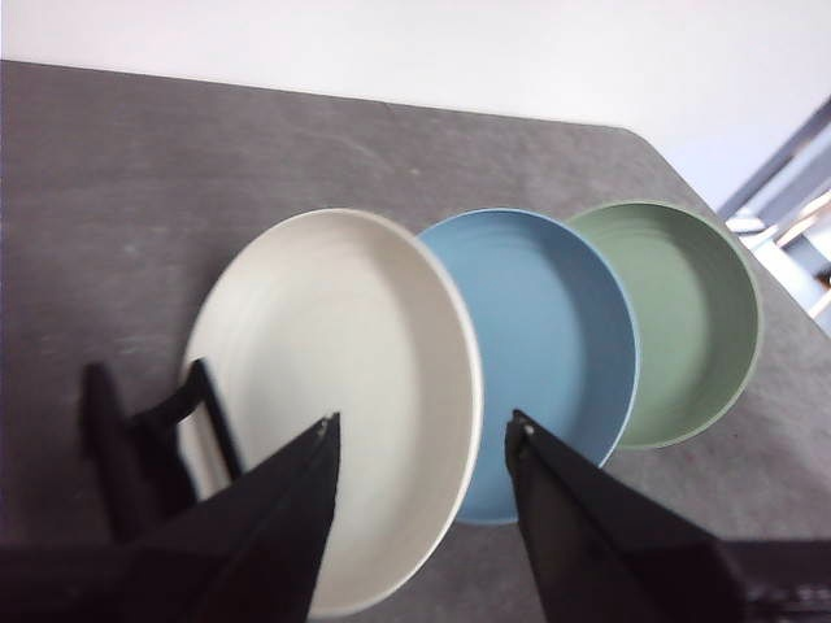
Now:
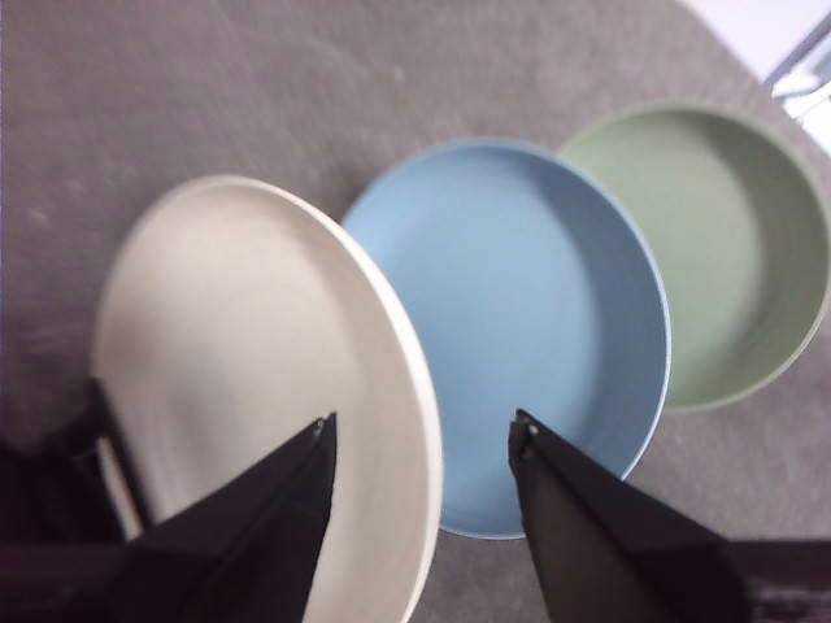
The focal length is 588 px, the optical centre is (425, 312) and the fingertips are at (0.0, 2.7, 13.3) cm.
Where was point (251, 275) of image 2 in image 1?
[329, 289]
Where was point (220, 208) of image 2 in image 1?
[310, 234]
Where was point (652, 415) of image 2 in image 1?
[619, 428]
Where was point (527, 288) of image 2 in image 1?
[529, 324]
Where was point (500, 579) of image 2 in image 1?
[495, 582]
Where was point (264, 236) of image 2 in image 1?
[344, 258]
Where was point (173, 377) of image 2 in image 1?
[254, 372]
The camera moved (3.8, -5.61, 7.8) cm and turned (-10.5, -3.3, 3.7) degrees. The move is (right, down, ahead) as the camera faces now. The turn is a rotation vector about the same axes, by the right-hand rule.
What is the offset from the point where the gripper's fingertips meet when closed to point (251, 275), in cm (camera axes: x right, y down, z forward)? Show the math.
In image 1: (329, 289)
Lens distortion: small
With the camera's turn undone = (329, 289) rotated by (10.5, 3.3, -3.7) degrees = (357, 185)
Parallax in x = 357 − 251 = 106 px
Pixels from centre = 357 − 425 = -68 px
Depth = (focal length × move right − pixels from centre × move ahead) ÷ parallax = (588 × 3.8 − (-68) × 7.8) ÷ 106 = (2234.4 − (-530.4)) ÷ 106 = 2764.8 ÷ 106 = 26.1 cm
Right of the camera = (x − centre x) × depth ÷ focal length = (251 − 425) × 26.1 ÷ 588 = -7.7 cm
Down from the camera = (y − centre y) × depth ÷ focal length = (275 − 312) × 26.1 ÷ 588 = -1.6 cm
From the fingertips = (right, down, depth) − fingertips = (-7.7, -1.6, 26.1) − (0.0, 2.7, 13.3) = (-7.7, -4.3, 12.8) cm
Between the fingers? no
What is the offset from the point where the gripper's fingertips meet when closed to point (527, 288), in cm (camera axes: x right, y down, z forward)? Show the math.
In image 1: (529, 324)
Lens distortion: small
With the camera's turn undone = (529, 324) rotated by (10.5, 3.3, -3.7) degrees = (563, 207)
Parallax in y = 207 − 288 = -81 px
Pixels from centre = 207 − 312 = -105 px
Depth = (focal length × move down − pixels from centre × move ahead) ÷ parallax = (588 × (-5.61) − (-105) × 7.8) ÷ (-81) = (-3298.68 − (-819)) ÷ (-81) = -2479.68 ÷ (-81) = 30.6 cm
Right of the camera = (x − centre x) × depth ÷ focal length = (527 − 425) × 30.6 ÷ 588 = 5.3 cm
Down from the camera = (y − centre y) × depth ÷ focal length = (288 − 312) × 30.6 ÷ 588 = -1.2 cm
From the fingertips = (right, down, depth) − fingertips = (5.3, -1.2, 30.6) − (0.0, 2.7, 13.3) = (5.3, -3.9, 17.3) cm
Between the fingers? no
